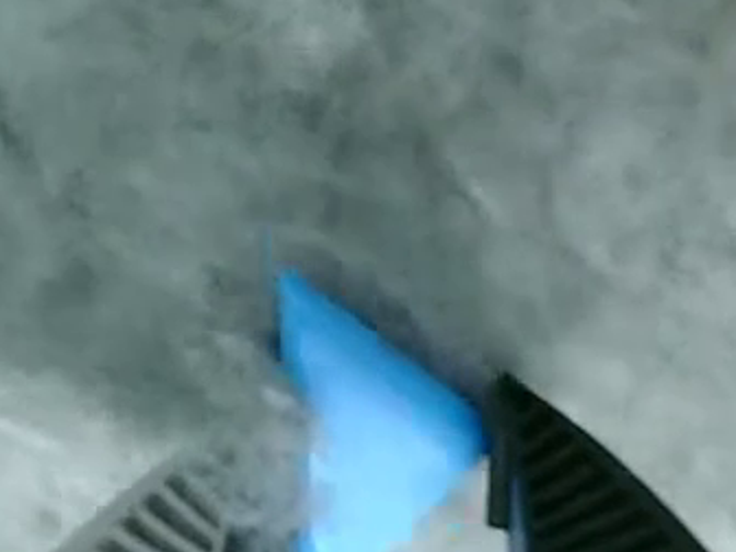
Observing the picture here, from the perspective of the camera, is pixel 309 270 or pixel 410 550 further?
pixel 410 550

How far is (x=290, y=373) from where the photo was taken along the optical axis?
0.338ft

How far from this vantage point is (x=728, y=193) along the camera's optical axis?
10.5 cm

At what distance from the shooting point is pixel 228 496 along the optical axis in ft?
0.338

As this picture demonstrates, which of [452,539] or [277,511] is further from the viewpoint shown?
[452,539]

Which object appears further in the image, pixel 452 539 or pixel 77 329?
pixel 452 539

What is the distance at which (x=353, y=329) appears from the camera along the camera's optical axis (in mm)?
103

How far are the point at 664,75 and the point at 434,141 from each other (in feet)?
0.078

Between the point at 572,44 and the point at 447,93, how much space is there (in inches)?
0.50

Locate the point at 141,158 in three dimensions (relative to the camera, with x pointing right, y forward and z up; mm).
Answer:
(-22, 97, 11)

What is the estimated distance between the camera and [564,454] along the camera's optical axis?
4.17 inches

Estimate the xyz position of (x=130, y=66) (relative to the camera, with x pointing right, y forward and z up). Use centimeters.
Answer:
(-2.2, 9.2, 1.9)

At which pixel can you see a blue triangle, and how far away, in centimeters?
[369,428], 10.2 centimeters

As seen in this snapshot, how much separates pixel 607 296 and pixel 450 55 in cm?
3.3

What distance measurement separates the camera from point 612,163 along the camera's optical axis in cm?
10.2

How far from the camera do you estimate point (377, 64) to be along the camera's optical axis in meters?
0.095

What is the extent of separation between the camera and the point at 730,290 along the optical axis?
111 millimetres
